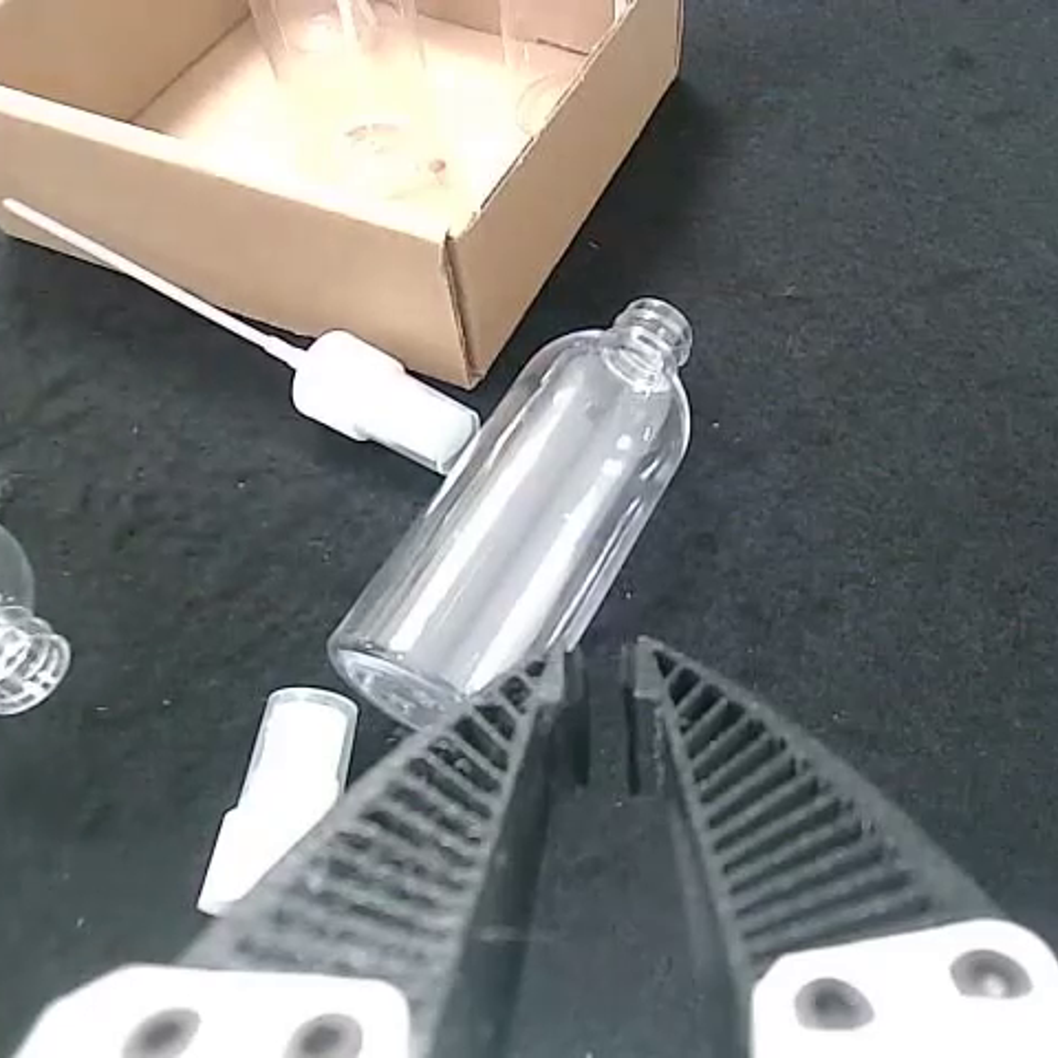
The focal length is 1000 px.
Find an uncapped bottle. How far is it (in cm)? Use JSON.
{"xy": [521, 530], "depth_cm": 19.4}
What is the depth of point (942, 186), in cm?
29.2
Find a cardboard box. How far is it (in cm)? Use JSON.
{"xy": [300, 256], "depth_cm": 23.6}
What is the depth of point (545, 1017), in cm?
18.3
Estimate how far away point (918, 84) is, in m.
0.314
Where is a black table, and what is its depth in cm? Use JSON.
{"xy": [1030, 439], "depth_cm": 24.8}
